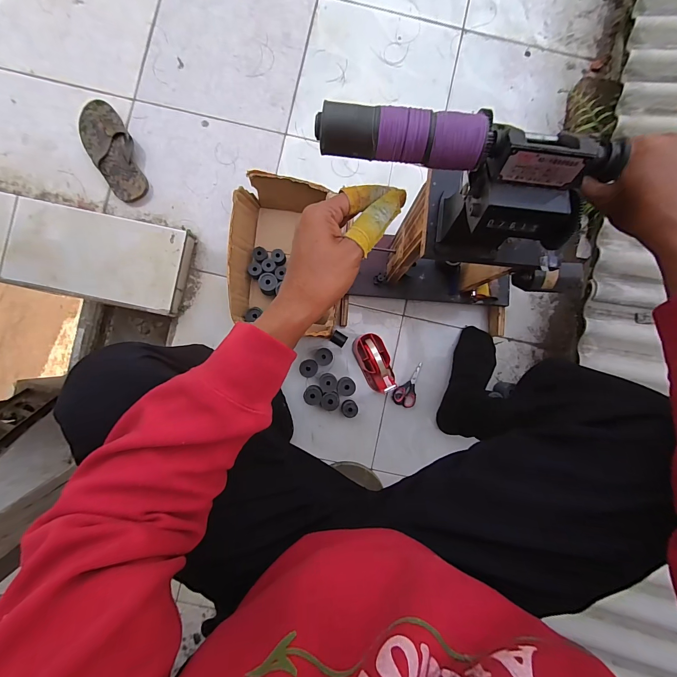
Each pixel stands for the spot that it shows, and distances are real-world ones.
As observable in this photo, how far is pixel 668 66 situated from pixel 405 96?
0.53 metres

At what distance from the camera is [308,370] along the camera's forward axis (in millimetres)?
785

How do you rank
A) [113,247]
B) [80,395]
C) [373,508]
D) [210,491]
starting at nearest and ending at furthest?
1. [210,491]
2. [80,395]
3. [373,508]
4. [113,247]

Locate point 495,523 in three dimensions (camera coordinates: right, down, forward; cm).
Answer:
(20.7, 24.3, 42.9)

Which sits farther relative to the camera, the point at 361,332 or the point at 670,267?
the point at 361,332

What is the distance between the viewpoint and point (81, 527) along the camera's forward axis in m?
0.24

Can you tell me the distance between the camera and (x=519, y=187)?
1.037ft

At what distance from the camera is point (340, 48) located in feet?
2.78

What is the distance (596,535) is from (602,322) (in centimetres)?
45.7

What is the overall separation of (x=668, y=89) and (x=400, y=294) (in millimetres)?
657

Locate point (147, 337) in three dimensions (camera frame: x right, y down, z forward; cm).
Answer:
(-57.2, -0.4, 97.9)

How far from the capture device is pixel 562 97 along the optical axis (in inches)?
33.43

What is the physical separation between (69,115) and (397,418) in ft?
3.64

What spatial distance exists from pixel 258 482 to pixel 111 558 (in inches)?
9.52

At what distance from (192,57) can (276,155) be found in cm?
33.0

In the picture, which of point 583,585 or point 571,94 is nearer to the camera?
point 583,585

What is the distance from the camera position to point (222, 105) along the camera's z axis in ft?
2.73

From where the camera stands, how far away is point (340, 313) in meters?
0.80

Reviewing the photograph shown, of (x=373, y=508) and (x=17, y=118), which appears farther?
(x=17, y=118)

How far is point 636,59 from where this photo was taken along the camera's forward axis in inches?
26.66

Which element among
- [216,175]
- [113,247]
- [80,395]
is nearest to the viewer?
[80,395]

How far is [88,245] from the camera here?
0.74 m

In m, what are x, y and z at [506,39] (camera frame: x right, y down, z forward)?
(0.439, -0.783, 0.856)
